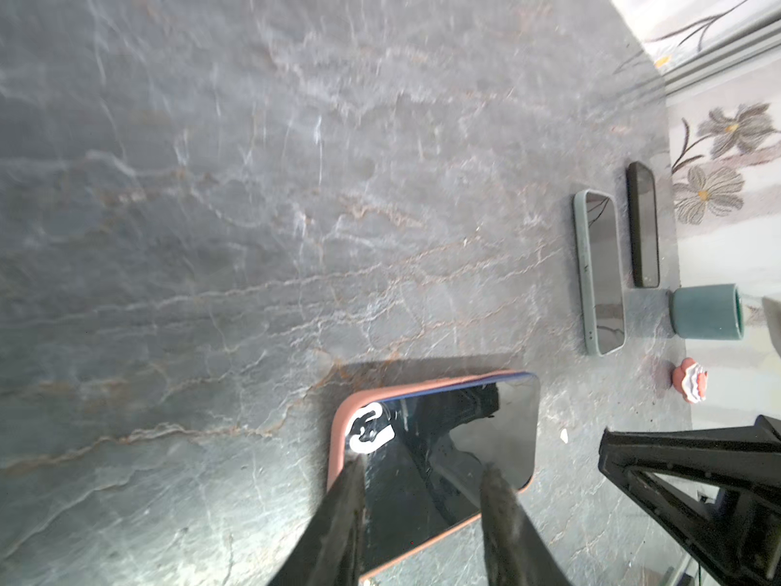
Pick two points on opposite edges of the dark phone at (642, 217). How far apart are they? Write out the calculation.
Real span ≈ 14.9 cm
Opposite edges: (639, 163), (647, 287)
Apparent span = √((647 - 639)² + (287 - 163)²) = 124 px
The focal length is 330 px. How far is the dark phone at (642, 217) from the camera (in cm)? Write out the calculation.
Depth = focal length · real span / apparent span = 330 · 14.9 / 124 = 39.7 cm
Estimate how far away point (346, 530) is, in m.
0.073
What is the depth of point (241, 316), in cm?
12.6
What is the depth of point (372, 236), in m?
0.166
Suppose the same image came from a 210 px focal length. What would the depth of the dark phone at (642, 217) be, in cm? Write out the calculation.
Depth = focal length · real span / apparent span = 210 · 14.9 / 124 = 25.2 cm
